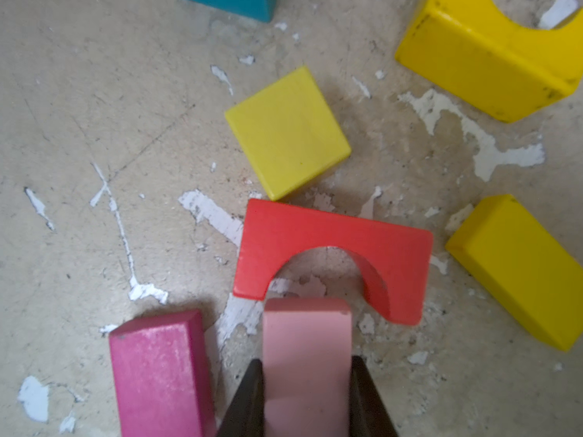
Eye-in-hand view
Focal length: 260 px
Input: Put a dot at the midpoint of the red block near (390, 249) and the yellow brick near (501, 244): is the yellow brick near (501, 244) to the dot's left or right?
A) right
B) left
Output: A
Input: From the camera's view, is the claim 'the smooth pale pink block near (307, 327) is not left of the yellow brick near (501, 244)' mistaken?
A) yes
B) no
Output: A
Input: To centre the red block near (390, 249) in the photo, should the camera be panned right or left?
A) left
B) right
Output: B
